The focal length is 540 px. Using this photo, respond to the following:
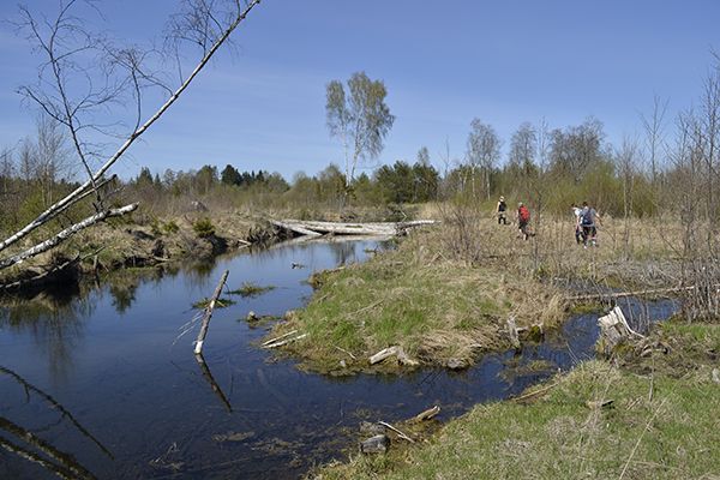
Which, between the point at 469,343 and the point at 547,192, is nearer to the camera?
the point at 469,343

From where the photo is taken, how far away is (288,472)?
5.78 meters

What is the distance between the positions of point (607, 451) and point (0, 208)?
1970 cm

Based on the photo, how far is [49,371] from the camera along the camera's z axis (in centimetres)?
926

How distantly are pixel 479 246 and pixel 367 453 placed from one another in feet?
33.0

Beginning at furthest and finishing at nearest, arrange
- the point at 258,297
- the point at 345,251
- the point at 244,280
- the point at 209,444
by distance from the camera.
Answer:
the point at 345,251, the point at 244,280, the point at 258,297, the point at 209,444

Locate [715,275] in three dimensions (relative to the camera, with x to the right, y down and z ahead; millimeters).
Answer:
(6236, 620, 9500)

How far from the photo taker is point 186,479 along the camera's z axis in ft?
18.7

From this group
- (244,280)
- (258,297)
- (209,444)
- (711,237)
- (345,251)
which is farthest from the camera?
(345,251)

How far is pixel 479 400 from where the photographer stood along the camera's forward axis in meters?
7.60

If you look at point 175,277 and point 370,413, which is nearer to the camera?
point 370,413

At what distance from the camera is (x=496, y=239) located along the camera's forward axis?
1839 centimetres

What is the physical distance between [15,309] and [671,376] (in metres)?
14.8

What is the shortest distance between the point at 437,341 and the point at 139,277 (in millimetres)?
13464

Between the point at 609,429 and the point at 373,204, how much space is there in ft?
137

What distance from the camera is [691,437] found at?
4.77 metres

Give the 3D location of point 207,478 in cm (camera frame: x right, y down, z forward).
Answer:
(-161, 251, 571)

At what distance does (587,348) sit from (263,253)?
19330mm

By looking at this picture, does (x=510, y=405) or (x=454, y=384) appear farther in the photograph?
(x=454, y=384)

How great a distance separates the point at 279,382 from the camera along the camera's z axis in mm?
8578

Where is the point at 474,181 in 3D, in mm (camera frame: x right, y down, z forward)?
(3274, -1663, 15484)

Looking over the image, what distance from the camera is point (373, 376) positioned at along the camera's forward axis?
8734 mm

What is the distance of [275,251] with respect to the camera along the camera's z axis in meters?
27.9
